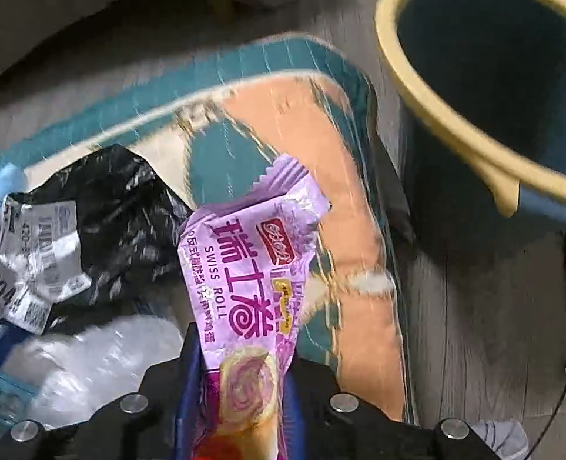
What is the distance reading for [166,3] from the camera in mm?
757

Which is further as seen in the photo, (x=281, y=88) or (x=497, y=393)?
(x=497, y=393)

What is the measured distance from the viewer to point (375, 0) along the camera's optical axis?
0.622 m

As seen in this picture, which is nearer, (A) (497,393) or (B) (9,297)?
(B) (9,297)

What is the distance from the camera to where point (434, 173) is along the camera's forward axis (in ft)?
0.960

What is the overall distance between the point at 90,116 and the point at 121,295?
19.9 cm

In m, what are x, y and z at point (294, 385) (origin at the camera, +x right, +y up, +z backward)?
(0.004, -0.041, -0.090)

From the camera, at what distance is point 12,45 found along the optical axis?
0.635m

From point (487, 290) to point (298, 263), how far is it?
15.45 inches

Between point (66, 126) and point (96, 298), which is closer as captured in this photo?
point (96, 298)

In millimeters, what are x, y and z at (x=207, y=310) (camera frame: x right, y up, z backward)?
(-23, -24, -106)

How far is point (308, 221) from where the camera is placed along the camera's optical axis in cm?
10.9

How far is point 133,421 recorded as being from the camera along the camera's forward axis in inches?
2.62

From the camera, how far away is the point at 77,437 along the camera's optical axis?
6.0 centimetres

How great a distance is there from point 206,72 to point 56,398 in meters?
0.259

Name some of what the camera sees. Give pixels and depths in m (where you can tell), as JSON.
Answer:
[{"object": "worktop", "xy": [362, 288], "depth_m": 0.197}, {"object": "blue bucket", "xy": [521, 100], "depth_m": 0.353}, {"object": "clear crinkled plastic bag", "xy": [103, 359]}, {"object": "pink swiss roll wrapper", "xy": [250, 288], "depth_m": 0.108}]

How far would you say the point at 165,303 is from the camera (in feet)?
0.704

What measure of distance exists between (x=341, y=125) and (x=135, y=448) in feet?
0.759
